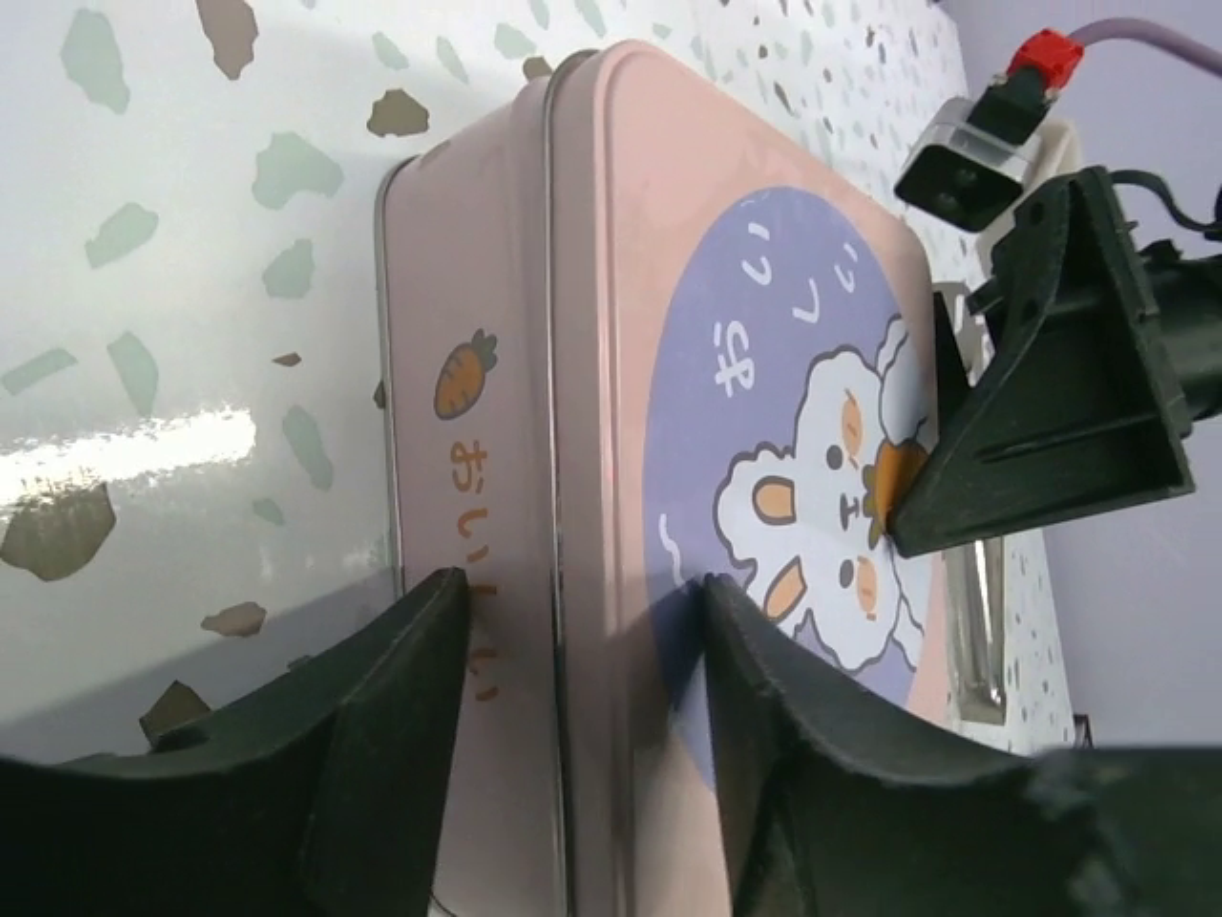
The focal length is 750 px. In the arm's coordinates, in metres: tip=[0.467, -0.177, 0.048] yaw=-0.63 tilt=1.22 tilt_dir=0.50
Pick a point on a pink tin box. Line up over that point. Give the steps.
Pink tin box: at (659, 333)
Going straight down, the gripper lands at: (582, 587)
Offset right in the picture: about -0.006 m (measured in the arm's xy plane; from this camera angle, the point appears right of the landing spot)
Offset up in the picture: about 0.045 m
Picture right, in the arm's axes = (cos(yaw), sin(yaw)) = (cos(-0.63), sin(-0.63)) = (0.808, -0.589)
Picture up, in the arm's axes = (-sin(yaw), cos(yaw)) = (0.589, 0.808)
Move = offset right * picture right + offset up * picture up = -0.006 * (0.808, -0.589) + 0.045 * (0.589, 0.808) = (0.022, 0.040) m
Target = tip + move = (0.467, -0.177) + (0.022, 0.040) = (0.489, -0.137) m
Distance to move = sqrt(0.022^2 + 0.040^2) = 0.046 m
Lined up already (within 0.02 m)? 0.046 >= 0.02, so no
